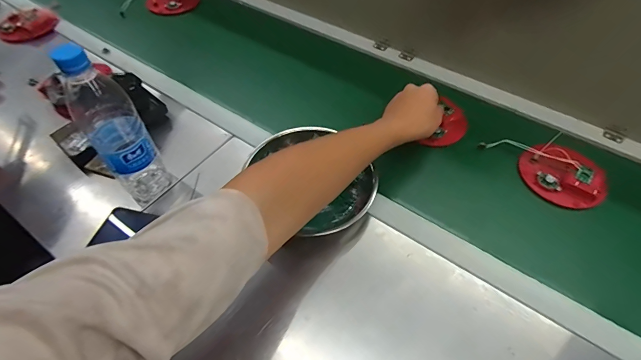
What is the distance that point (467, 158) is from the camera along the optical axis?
1.931 ft

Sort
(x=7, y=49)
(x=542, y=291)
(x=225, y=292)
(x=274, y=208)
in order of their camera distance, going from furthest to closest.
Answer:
(x=7, y=49), (x=542, y=291), (x=274, y=208), (x=225, y=292)

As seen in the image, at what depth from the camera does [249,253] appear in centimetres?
30.1

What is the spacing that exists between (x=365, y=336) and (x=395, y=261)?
0.337ft

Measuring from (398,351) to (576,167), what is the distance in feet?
1.284

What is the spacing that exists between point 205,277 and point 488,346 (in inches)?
12.83

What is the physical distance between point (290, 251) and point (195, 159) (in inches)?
9.17

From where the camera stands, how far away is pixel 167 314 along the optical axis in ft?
0.760

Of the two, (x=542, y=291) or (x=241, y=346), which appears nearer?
(x=241, y=346)

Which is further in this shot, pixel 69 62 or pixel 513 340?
pixel 513 340

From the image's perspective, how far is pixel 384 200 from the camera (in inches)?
20.43

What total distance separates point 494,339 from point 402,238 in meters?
0.157

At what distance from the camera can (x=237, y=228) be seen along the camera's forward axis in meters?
0.291

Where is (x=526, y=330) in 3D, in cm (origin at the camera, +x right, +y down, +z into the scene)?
(23.9, 17.4, 41.2)

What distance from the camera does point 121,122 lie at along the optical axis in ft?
1.556

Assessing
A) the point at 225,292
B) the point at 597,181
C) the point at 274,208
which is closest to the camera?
the point at 225,292

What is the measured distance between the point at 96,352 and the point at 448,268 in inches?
15.45

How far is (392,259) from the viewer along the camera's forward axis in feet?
1.512

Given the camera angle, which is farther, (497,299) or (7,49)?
(7,49)

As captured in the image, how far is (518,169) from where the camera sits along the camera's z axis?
1.845ft

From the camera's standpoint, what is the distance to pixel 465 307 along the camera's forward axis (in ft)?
1.394

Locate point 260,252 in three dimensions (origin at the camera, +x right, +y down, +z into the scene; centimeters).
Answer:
(-5.3, 6.4, 31.3)

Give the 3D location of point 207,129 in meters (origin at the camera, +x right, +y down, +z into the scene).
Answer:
(-0.194, -0.087, 0.611)
